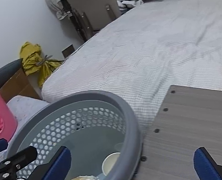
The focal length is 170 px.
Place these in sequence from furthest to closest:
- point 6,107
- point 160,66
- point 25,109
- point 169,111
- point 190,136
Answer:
point 25,109 > point 6,107 > point 160,66 > point 169,111 > point 190,136

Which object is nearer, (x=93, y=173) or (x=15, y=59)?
(x=93, y=173)

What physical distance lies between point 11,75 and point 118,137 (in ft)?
3.314

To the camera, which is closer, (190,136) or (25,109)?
(190,136)

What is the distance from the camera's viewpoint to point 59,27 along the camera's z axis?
165.3 centimetres

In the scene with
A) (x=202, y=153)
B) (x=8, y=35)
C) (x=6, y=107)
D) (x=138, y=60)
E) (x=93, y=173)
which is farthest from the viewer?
(x=8, y=35)

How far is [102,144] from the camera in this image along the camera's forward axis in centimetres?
40.5

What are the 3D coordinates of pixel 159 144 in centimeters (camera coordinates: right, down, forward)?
(6.5, 7.5, 21.7)

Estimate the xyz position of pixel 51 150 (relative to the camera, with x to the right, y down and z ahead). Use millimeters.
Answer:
(-144, 138, 371)

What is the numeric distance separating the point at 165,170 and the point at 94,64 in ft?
1.854

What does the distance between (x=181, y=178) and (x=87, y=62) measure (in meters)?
0.642

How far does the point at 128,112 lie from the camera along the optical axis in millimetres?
246

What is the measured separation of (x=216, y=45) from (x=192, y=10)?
0.466 metres

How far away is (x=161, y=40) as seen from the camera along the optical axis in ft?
2.165

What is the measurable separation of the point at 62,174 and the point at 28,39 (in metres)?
1.621

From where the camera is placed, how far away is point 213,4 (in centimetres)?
87.4

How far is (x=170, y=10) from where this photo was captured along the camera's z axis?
941 mm

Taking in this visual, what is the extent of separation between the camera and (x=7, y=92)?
1.019m

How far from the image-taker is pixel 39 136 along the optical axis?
35.1cm

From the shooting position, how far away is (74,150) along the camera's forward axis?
403 mm

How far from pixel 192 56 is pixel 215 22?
1.142 ft

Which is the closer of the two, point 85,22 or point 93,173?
point 93,173

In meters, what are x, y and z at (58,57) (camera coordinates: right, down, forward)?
(-0.557, -0.343, 1.733)
